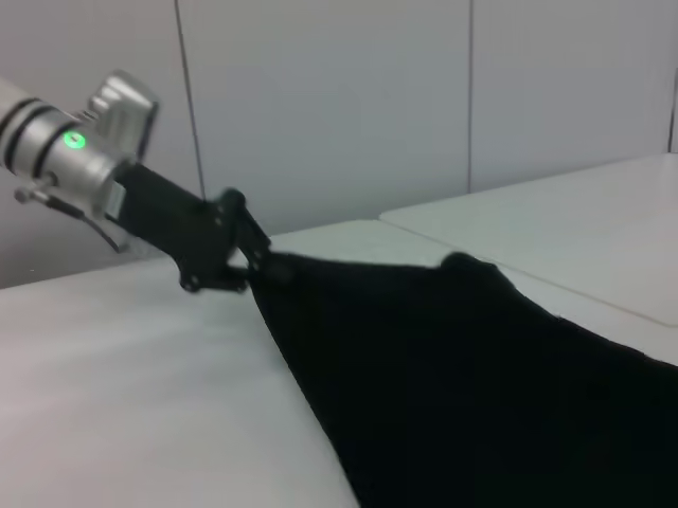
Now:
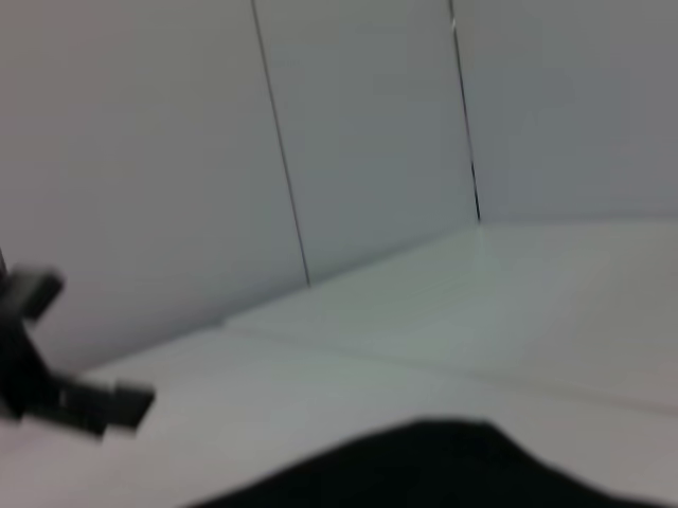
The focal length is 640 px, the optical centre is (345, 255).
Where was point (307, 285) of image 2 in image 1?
[467, 191]
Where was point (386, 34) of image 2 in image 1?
out of view
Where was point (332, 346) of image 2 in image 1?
[488, 260]
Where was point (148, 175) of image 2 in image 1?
[334, 61]
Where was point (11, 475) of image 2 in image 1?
[190, 317]
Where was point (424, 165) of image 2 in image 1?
[619, 85]
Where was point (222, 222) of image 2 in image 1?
[396, 119]
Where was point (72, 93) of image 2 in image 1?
out of view
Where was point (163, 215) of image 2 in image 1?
[341, 103]
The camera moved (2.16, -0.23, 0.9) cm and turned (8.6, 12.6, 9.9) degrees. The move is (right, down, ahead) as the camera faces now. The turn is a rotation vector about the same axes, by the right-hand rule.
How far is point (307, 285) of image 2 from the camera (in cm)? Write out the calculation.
In image 1: (467, 191)
Lens distortion: small
Without the rotation = (467, 191) rotated by (-8.6, -12.6, -9.9) degrees = (321, 280)
Parallax in x = 321 − 307 = 14 px
Pixels from centre = 321 − 345 = -24 px
Depth = (focal length × move right − pixels from centre × move ahead) ÷ parallax = (640 × 2.16 − (-24) × 0.9) ÷ 14 = (1382.4 − (-21.6)) ÷ 14 = 1404 ÷ 14 = 100.3 cm
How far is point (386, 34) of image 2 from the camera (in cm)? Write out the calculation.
In image 1: out of view, so can't triangulate
Depth ≈ 107.0 cm
